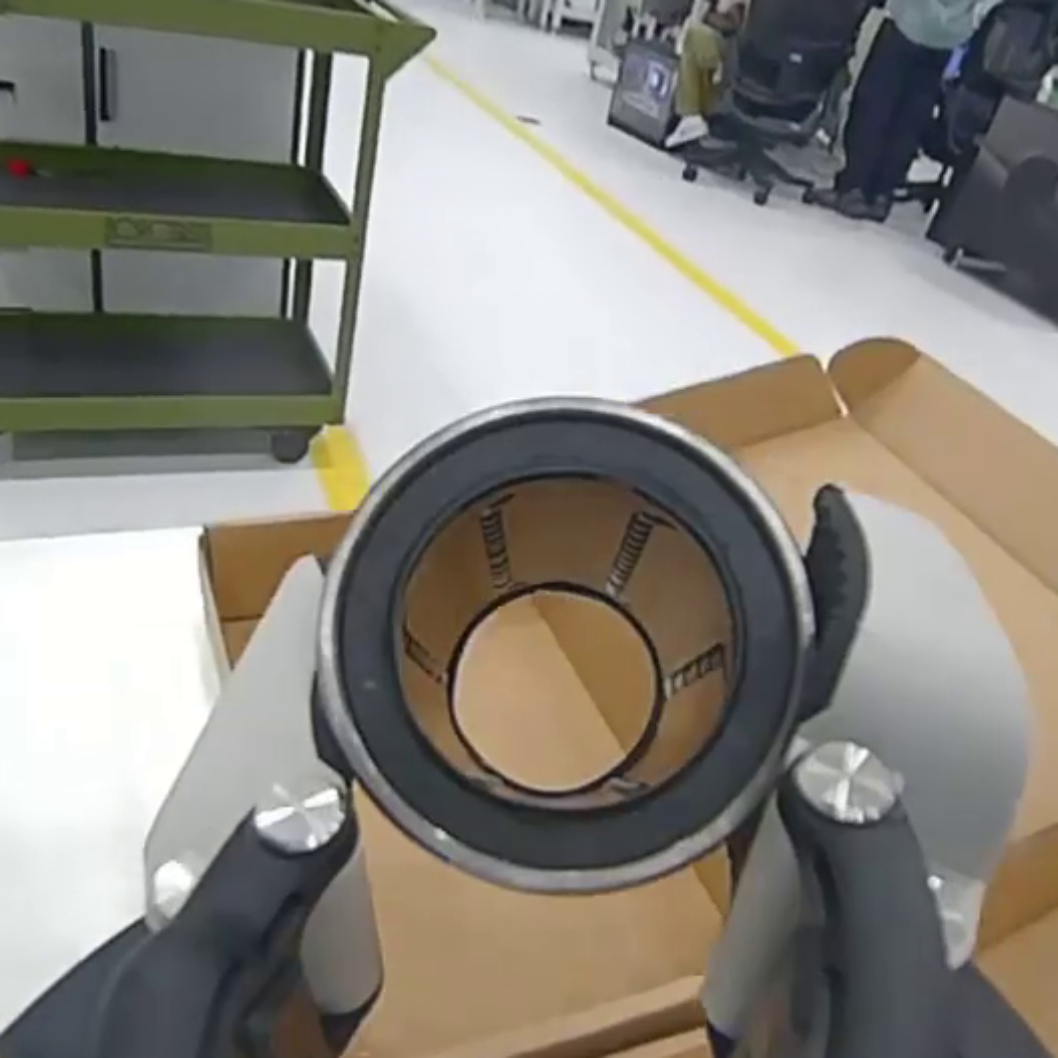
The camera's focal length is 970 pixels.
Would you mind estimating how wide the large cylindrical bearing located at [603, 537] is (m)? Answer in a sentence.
For the large cylindrical bearing located at [603, 537], the width is 0.049 metres.
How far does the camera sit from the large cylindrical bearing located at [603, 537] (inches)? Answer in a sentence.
Looking through the camera, the large cylindrical bearing located at [603, 537] is about 4.3 inches away.
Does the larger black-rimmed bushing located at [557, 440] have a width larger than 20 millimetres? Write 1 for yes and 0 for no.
1
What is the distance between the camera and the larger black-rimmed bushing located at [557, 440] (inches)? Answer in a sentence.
In this image, the depth of the larger black-rimmed bushing located at [557, 440] is roughly 3.9 inches.
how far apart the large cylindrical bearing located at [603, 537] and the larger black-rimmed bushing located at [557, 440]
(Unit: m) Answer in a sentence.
Measured point to point, the large cylindrical bearing located at [603, 537] and the larger black-rimmed bushing located at [557, 440] are 0.016 metres apart.
